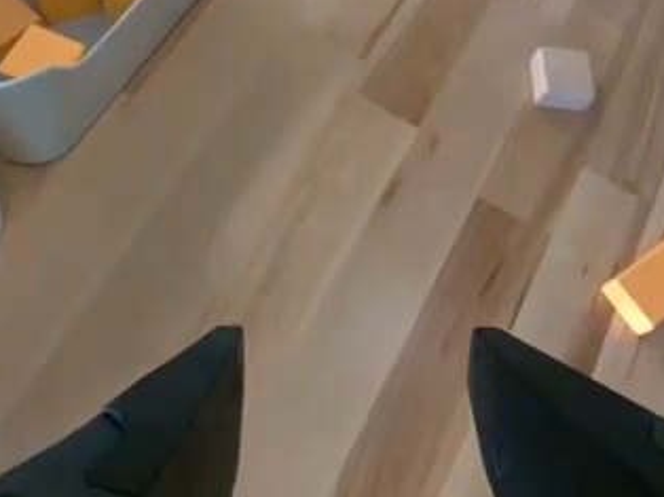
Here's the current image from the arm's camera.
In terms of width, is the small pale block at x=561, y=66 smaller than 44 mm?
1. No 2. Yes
2
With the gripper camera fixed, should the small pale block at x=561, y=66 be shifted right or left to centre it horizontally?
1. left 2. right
1
